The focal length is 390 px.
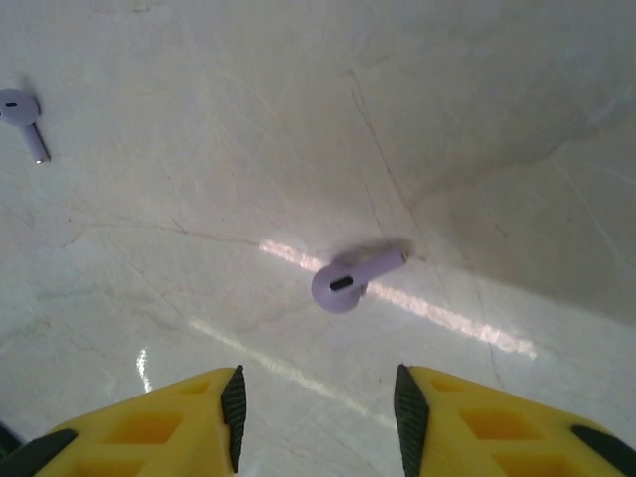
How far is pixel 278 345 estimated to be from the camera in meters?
0.157

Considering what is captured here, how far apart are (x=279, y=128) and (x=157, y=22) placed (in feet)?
0.190

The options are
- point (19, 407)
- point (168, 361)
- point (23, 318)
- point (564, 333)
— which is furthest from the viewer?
point (19, 407)

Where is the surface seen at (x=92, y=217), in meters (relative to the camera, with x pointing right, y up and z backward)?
(-0.104, 0.011, -0.183)

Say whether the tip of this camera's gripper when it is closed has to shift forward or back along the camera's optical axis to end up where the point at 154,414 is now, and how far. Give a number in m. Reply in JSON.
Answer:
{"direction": "back", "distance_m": 0.024}

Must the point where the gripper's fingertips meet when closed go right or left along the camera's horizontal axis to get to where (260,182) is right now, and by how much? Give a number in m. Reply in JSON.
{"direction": "left", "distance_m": 0.020}

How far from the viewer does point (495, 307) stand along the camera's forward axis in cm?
11.3

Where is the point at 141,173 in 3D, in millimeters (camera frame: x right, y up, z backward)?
(-70, 27, -159)

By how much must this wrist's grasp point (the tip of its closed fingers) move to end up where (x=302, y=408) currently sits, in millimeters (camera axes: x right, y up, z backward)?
(-6, -36, -70)

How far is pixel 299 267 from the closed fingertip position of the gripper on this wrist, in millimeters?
53

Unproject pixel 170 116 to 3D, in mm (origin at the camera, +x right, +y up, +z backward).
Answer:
(-52, 45, -143)

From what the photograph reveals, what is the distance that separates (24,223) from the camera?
0.213m

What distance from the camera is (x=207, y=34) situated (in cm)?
12.5

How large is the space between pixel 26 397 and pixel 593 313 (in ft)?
1.198

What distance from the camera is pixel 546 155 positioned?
0.312ft

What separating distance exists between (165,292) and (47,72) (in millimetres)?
107

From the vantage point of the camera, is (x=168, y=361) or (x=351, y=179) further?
(x=168, y=361)

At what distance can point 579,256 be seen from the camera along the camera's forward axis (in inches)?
3.90

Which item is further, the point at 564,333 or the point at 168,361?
the point at 168,361

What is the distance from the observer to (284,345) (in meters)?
0.156

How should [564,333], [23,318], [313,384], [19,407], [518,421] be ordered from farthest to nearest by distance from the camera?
[19,407] > [23,318] > [313,384] > [564,333] > [518,421]

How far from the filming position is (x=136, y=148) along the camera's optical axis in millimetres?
156

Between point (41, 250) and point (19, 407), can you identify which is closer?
point (41, 250)

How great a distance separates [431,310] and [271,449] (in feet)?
0.367

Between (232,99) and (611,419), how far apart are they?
14.9 centimetres

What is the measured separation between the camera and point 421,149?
0.108m

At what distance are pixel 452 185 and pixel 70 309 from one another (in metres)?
0.219
